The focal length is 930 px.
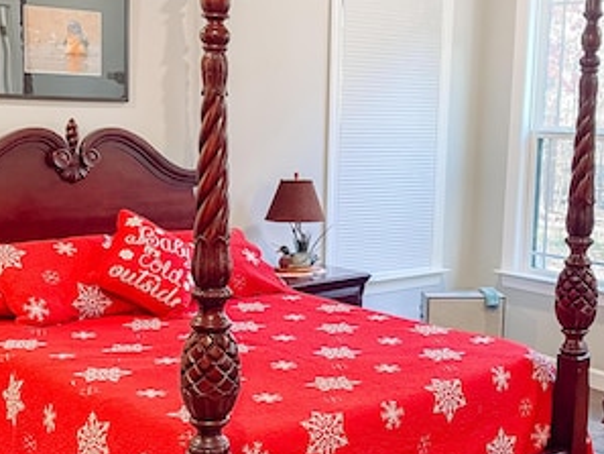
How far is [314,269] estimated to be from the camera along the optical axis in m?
4.79

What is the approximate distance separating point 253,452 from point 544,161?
12.5 feet

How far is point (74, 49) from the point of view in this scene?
13.8 ft

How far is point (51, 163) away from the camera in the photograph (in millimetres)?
4099

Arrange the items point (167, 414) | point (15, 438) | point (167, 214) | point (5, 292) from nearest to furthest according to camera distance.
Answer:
point (167, 414)
point (15, 438)
point (5, 292)
point (167, 214)

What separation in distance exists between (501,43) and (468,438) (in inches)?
137

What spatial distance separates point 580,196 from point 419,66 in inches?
100

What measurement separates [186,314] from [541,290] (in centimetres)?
265

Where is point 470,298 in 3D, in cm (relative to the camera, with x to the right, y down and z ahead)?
(101, 42, 551)

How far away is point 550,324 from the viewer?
219 inches

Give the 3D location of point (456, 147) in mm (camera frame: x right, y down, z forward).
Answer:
(971, -496, 5828)

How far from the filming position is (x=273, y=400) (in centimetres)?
261

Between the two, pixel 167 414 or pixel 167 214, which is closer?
pixel 167 414

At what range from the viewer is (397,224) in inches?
218

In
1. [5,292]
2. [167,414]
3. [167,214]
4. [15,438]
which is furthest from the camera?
[167,214]

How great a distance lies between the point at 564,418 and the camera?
311cm

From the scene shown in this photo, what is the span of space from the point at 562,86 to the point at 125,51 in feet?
8.75

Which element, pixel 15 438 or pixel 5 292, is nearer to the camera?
pixel 15 438

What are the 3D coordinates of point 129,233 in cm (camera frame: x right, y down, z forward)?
(-69, 3, 381)

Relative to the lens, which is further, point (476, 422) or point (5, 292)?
point (5, 292)

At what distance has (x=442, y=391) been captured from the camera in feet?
9.13

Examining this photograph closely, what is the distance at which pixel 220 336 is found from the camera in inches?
84.1

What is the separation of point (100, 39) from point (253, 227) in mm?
1236
